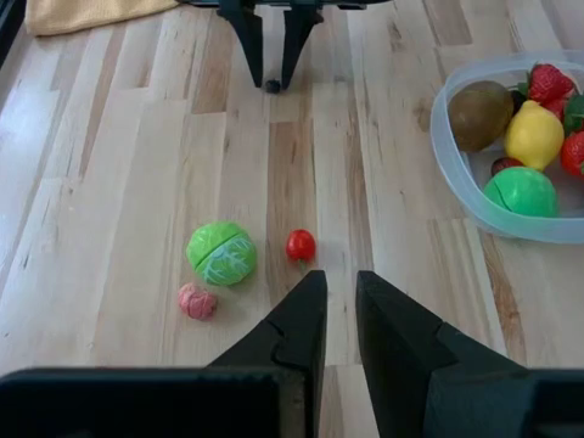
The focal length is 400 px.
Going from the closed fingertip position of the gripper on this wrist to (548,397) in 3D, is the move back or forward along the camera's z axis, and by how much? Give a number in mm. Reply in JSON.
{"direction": "back", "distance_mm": 74}

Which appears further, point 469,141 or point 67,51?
point 67,51

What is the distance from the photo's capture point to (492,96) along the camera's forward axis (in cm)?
30.9

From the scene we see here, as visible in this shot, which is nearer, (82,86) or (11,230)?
(11,230)

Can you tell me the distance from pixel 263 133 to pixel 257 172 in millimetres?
44

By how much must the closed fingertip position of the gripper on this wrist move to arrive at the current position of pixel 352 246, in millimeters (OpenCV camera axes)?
(32, 2, 203)

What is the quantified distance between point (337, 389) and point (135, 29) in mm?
450

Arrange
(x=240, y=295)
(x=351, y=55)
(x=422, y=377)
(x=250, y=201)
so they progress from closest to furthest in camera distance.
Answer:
1. (x=422, y=377)
2. (x=240, y=295)
3. (x=250, y=201)
4. (x=351, y=55)

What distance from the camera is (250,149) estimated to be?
0.369 metres

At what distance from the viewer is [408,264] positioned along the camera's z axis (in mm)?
300

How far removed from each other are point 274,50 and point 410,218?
9.57 inches

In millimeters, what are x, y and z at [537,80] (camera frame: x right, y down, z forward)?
(204, -115, 316)

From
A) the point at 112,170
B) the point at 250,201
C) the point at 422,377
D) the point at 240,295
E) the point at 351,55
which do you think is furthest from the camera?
the point at 351,55

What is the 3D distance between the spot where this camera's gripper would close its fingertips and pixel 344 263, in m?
0.200

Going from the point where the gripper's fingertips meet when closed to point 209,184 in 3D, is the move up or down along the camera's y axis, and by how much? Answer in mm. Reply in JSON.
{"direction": "up", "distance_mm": 51}

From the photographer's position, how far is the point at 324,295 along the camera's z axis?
0.089 meters

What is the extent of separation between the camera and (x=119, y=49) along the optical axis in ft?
1.500

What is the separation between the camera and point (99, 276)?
0.325 m

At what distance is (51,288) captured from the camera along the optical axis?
1.067 ft

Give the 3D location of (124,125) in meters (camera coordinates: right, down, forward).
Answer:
(-0.166, -0.092, 0.400)

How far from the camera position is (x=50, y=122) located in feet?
1.358

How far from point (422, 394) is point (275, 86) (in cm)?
37.3

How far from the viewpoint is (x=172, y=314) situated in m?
0.303

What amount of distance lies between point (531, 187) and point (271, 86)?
0.253m

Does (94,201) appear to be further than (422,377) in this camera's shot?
Yes

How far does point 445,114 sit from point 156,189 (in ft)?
0.849

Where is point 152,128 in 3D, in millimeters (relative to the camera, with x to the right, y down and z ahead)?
(-137, -89, 395)
